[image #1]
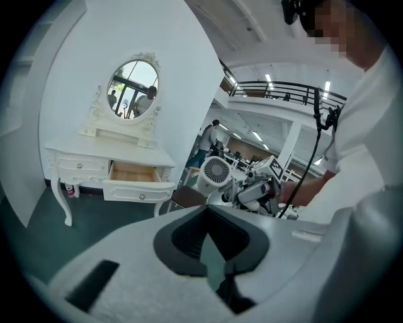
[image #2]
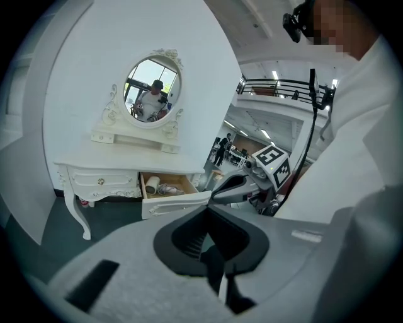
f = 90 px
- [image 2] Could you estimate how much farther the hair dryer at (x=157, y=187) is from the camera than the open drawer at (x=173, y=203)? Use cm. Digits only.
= 8.4
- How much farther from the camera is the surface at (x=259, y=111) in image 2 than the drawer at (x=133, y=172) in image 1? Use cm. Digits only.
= 213.2
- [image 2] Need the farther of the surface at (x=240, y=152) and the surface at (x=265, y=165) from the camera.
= surface at (x=240, y=152)
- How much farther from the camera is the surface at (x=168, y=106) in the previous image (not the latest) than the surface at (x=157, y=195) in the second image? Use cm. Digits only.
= 38.9
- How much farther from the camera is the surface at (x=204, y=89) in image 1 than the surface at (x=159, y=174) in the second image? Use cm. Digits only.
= 42.9
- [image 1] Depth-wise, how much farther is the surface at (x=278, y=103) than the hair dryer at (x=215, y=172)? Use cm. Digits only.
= 175.7
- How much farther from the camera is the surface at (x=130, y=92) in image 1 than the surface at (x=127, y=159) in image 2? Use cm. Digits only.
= 16.2
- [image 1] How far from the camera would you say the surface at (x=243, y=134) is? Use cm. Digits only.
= 533.4
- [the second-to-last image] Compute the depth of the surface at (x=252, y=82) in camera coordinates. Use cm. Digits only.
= 264.7
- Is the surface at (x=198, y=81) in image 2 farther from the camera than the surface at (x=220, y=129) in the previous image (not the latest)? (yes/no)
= no
